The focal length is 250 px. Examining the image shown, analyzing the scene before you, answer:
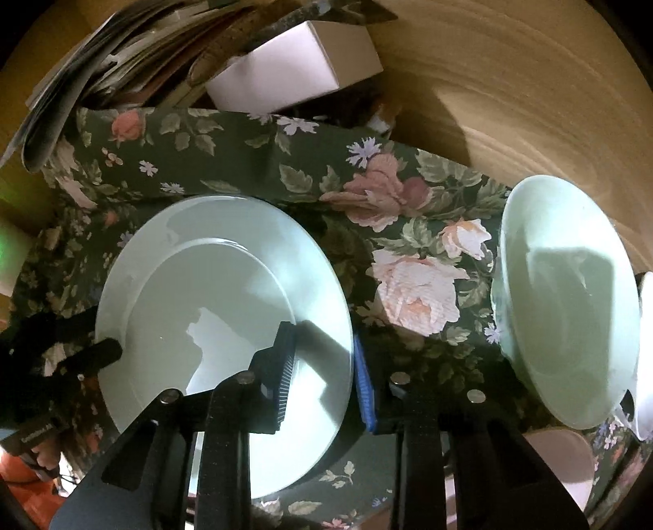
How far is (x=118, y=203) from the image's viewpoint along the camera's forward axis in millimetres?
165

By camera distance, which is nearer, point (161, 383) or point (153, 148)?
point (153, 148)

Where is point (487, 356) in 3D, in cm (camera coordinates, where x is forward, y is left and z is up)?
(11.1, -9.3, -4.7)

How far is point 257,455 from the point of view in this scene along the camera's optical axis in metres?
0.10

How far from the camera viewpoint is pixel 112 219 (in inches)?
6.88

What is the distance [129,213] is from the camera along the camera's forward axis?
170 mm

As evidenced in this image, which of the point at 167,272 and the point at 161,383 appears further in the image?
the point at 167,272

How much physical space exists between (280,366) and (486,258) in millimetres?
137

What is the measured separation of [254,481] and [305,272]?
0.12m

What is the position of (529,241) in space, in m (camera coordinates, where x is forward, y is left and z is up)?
(0.123, -0.138, 0.019)

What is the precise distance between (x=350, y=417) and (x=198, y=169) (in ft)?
0.46

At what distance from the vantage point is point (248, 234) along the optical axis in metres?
0.14

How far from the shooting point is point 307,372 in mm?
114

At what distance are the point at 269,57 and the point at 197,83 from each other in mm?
34

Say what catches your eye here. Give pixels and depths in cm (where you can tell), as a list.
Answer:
- floral cloth [408,253]: 13.8 cm
- green bowl [571,301]

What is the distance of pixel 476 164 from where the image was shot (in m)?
0.14

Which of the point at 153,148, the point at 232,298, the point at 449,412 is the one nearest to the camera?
the point at 449,412

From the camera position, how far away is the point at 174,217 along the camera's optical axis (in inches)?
5.70
